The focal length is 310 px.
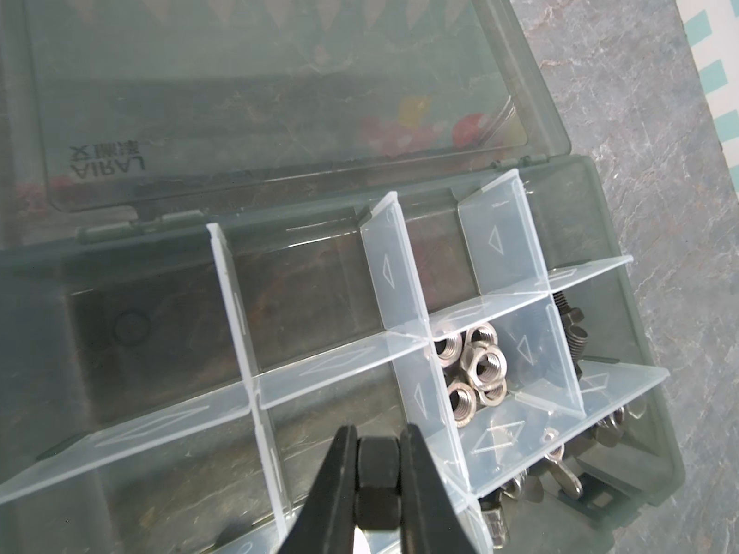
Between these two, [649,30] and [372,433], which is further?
[649,30]

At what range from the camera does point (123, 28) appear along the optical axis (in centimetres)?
16.0

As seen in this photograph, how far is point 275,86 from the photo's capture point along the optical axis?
18.2cm

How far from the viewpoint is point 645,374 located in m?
0.180

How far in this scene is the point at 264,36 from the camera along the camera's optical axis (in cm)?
18.3

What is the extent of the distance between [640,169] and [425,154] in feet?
0.763

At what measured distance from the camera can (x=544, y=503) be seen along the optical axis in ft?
0.630

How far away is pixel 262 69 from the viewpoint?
0.180 m

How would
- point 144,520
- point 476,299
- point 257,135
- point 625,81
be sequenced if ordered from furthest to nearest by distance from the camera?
point 625,81
point 476,299
point 257,135
point 144,520

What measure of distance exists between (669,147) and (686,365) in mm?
202

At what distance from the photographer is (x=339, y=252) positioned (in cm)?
18.2

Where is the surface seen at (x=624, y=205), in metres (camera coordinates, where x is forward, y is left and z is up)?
(0.272, -0.230, 0.061)

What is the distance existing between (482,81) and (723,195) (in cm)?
31.9

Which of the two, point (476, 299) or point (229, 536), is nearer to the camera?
point (229, 536)

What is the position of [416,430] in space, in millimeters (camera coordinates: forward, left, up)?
(89, -14, -41)

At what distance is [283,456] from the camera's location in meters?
0.161

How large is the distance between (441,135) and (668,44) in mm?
334
